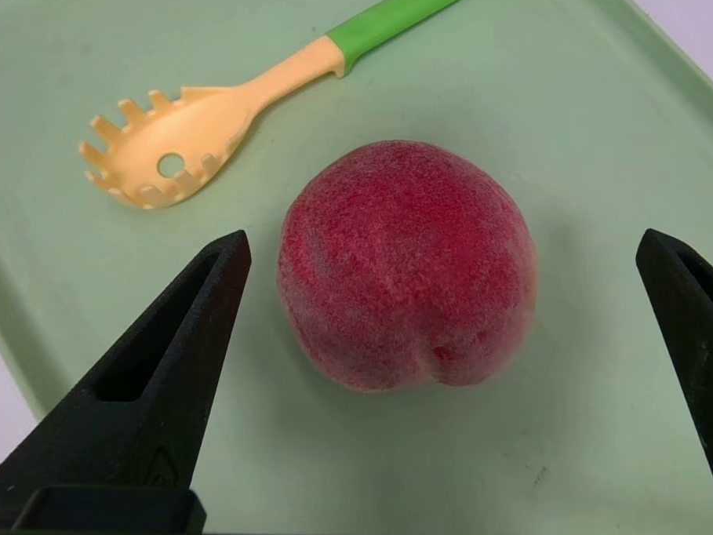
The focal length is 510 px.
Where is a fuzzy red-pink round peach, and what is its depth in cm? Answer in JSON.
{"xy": [405, 278], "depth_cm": 10.7}
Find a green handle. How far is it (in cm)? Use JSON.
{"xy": [412, 9], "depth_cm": 20.3}
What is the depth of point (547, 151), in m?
0.203
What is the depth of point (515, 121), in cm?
20.6
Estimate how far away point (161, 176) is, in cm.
17.7
